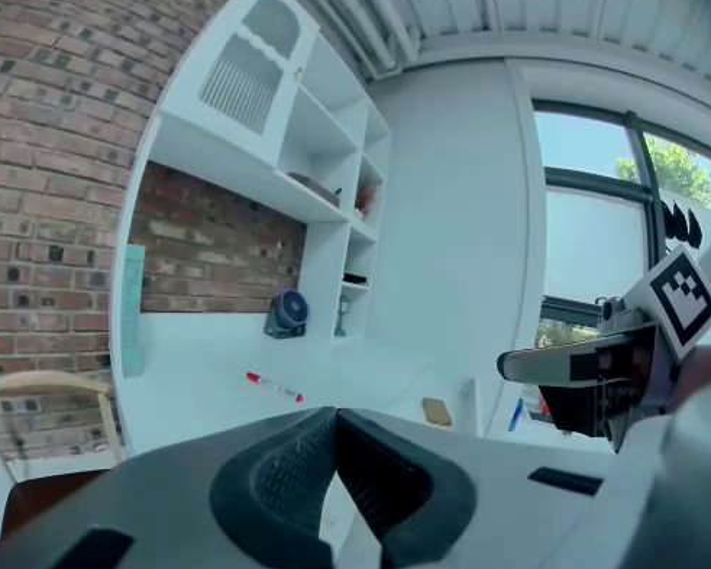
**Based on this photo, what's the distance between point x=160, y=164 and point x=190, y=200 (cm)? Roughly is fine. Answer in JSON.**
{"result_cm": 15}

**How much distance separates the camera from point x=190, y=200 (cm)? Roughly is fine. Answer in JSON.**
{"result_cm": 59}

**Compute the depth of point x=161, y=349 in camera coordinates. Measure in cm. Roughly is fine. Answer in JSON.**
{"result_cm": 42}

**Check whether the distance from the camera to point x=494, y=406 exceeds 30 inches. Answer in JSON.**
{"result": true}

